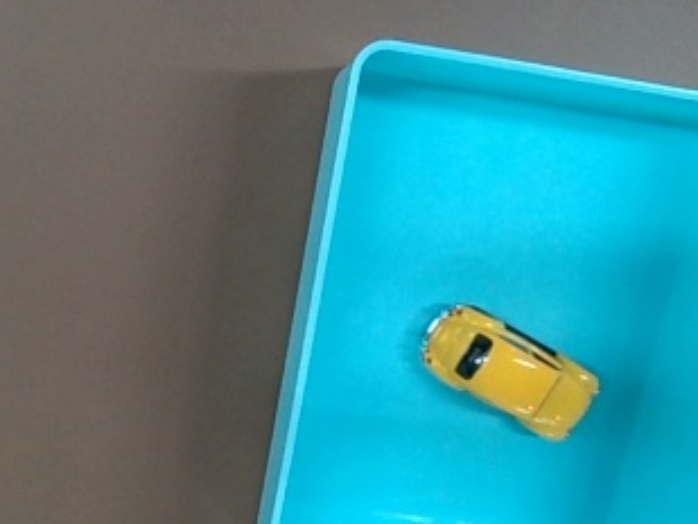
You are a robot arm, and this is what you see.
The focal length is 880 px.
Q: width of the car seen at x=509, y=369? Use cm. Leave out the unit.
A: 4.3
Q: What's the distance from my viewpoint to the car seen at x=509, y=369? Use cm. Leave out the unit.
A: 48.4
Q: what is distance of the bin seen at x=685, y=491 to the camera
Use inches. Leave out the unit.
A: 18.5
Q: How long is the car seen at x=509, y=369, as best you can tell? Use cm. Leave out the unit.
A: 10.2
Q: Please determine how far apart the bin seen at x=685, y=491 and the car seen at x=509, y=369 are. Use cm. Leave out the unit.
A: 11.3
